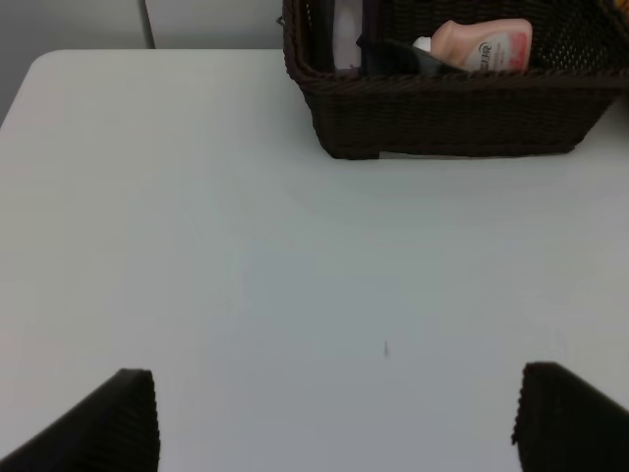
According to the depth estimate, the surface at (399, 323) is 44.3 cm from the camera.
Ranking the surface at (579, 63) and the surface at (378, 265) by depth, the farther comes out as the surface at (579, 63).
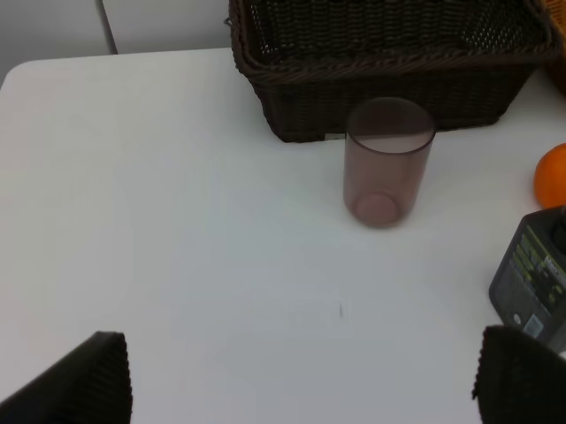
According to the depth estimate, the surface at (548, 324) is 35.7 cm from the camera.
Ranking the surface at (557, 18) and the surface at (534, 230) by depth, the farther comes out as the surface at (557, 18).
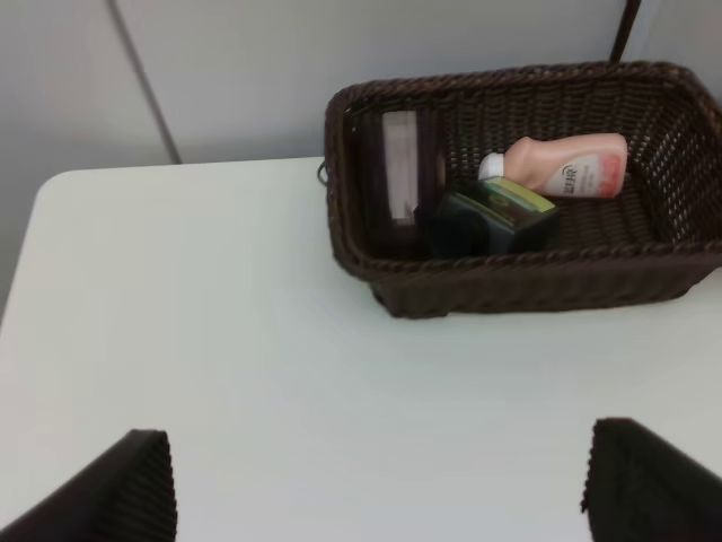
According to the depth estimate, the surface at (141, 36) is 58.2 cm from the camera.
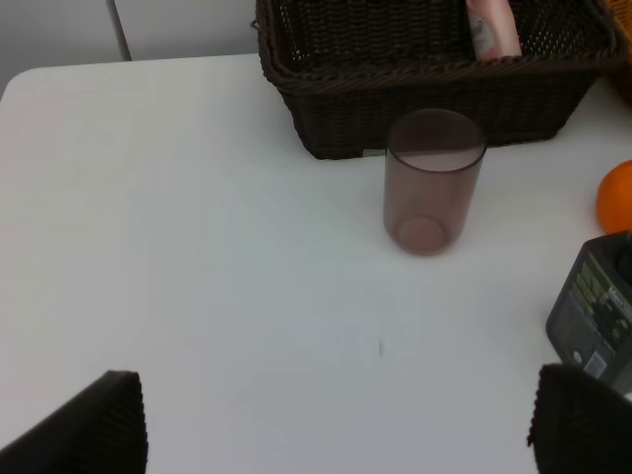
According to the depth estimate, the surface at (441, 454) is 37.7 cm from the camera.
